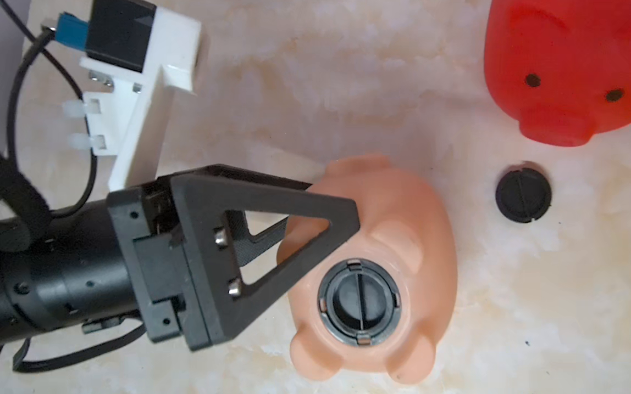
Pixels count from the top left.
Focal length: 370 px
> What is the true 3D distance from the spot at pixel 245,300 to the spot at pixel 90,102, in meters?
0.12 m
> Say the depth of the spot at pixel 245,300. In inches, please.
6 in
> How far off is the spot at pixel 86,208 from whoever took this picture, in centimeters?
20 cm
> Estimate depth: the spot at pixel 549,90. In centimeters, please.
18 cm
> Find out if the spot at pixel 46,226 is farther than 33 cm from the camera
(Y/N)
N
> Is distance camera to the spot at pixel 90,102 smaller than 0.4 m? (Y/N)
Y
